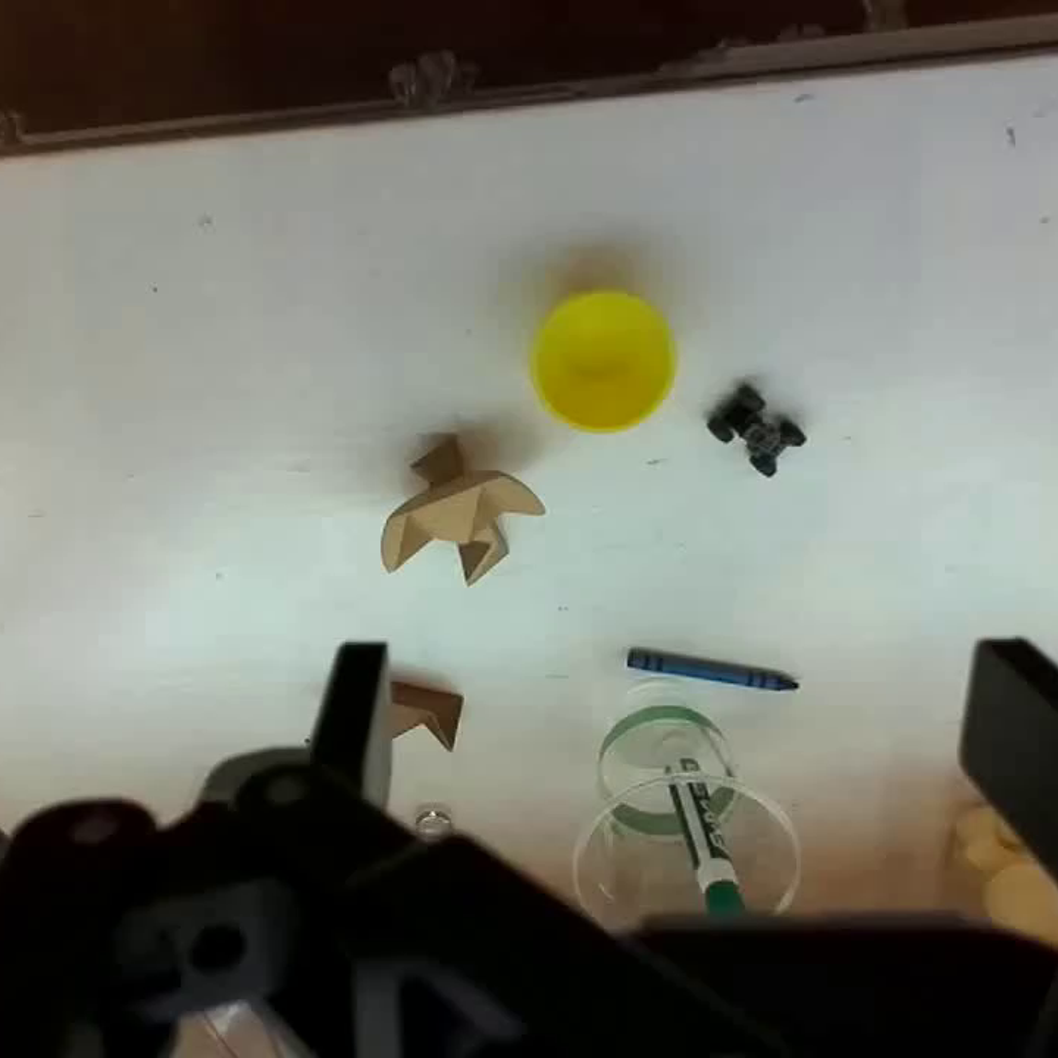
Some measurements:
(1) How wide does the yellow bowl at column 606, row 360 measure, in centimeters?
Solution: about 6.1 cm
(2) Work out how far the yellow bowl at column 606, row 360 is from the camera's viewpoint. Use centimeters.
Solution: about 45.4 cm
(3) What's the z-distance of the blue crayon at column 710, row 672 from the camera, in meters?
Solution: about 0.531 m
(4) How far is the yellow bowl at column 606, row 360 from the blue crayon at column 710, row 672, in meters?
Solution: about 0.172 m
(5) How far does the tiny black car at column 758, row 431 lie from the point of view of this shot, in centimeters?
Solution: about 47.3 cm
